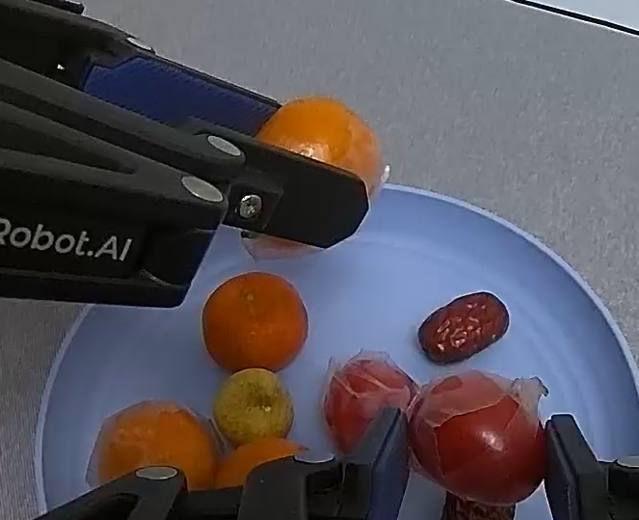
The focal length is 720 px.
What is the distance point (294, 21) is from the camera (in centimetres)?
41.5

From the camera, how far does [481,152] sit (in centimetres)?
33.0

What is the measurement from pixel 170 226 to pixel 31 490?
17.9 cm

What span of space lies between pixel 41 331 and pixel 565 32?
324mm

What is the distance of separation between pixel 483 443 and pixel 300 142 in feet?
0.273

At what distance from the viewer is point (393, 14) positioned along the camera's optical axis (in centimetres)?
41.3

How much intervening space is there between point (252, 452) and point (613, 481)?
126 millimetres

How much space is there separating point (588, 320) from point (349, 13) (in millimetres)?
259

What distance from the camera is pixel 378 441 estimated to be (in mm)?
124

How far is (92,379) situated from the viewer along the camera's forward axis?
0.248m

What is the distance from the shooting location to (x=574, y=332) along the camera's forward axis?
240mm

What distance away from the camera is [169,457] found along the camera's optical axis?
206 mm

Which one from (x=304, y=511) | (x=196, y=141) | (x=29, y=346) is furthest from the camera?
(x=29, y=346)

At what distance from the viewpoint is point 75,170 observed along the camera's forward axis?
0.299ft

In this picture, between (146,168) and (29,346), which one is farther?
(29,346)

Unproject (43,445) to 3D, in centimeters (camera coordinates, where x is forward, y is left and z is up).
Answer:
(21.9, 9.2, -5.9)

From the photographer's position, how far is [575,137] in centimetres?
33.2

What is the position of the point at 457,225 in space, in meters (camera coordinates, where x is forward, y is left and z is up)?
(0.271, -0.052, 0.013)

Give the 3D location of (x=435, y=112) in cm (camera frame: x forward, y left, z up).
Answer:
(35.0, -5.6, 7.4)

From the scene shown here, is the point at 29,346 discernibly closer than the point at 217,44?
Yes

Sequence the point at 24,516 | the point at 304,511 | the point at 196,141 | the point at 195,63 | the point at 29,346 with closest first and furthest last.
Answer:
the point at 304,511 → the point at 196,141 → the point at 24,516 → the point at 29,346 → the point at 195,63

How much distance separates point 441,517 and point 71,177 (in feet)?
0.530
